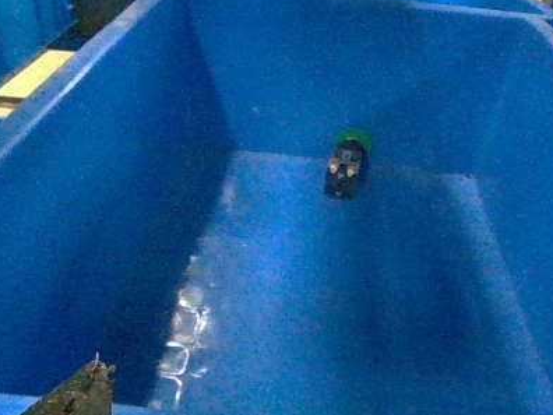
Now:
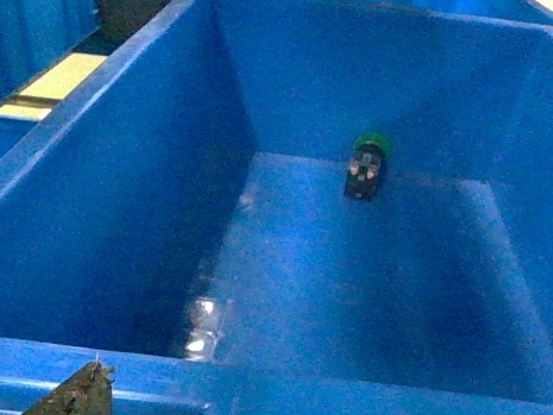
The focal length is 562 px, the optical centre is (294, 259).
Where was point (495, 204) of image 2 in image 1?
[479, 200]
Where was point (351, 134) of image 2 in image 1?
[330, 130]
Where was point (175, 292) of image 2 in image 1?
[148, 304]
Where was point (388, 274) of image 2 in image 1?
[370, 275]
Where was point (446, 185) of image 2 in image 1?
[428, 180]
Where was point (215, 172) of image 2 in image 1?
[192, 173]
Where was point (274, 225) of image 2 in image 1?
[252, 227]
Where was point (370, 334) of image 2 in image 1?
[351, 340]
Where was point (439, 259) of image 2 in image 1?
[422, 258]
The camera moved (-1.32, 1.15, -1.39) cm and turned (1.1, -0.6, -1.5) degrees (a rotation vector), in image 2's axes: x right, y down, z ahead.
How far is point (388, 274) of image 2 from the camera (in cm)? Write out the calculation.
Same point in image 1: (370, 275)
Lens distortion: small
Without the rotation = (370, 275) rotated by (-1.1, 0.6, 1.5) degrees = (375, 288)
Parallax in y = 288 − 274 = 14 px
Pixels from centre = 288 − 259 = 29 px
Depth = (focal length × move down − pixels from centre × move ahead) / parallax = (562 × 1.15 − 29 × (-1.39)) / 14 = (646.3 − (-40.31)) / 14 = 686.61 / 14 = 49.0 cm
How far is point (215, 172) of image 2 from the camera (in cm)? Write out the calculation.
Same point in image 1: (192, 173)
Lens distortion: small
Without the rotation = (192, 173) rotated by (-1.1, 0.6, 1.5) degrees = (200, 182)
Parallax in x = 200 − 215 = -15 px
Pixels from centre = 200 − 294 = -94 px
Depth = (focal length × move right − pixels from centre × move ahead) / parallax = (562 × (-1.32) − (-94) × (-1.39)) / (-15) = (-741.84 − 130.66) / (-15) = -872.5 / (-15) = 58.2 cm
